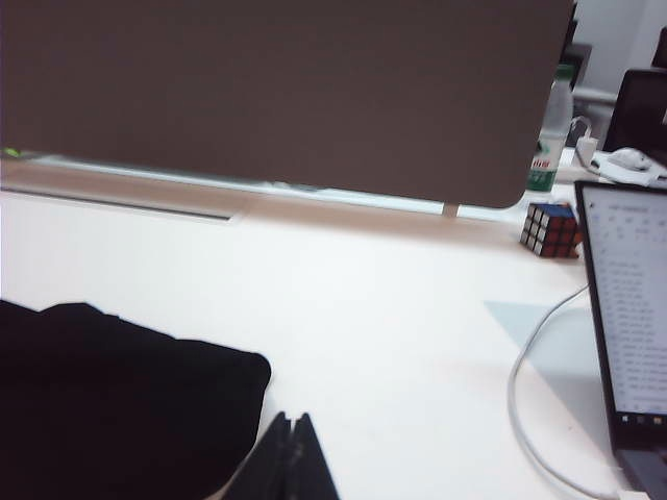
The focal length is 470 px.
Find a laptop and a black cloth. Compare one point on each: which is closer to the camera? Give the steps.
Laptop: at (621, 216), depth ~ 40.4 cm
Black cloth: at (119, 410), depth ~ 31.3 cm
Depths: 31.3 < 40.4
Answer: black cloth
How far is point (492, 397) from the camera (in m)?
0.386
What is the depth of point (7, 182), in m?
0.733
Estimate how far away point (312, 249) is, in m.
0.620
